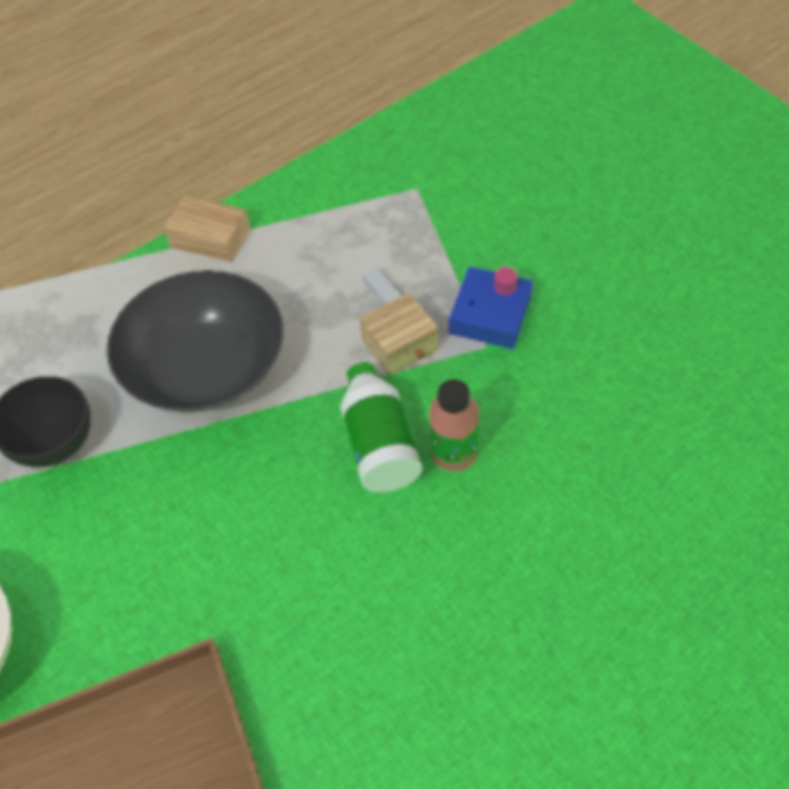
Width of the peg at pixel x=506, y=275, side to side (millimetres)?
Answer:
About 24 millimetres
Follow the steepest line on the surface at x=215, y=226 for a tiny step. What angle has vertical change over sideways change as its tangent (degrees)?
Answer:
About 1°
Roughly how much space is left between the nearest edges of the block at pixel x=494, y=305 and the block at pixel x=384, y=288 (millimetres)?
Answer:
About 57 millimetres
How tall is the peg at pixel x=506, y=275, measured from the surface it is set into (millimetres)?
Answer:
About 19 millimetres
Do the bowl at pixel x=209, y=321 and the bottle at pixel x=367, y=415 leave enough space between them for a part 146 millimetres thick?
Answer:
No
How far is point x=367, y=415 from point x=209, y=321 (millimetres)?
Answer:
About 238 millimetres
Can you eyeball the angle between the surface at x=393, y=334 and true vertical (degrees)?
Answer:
About 89°
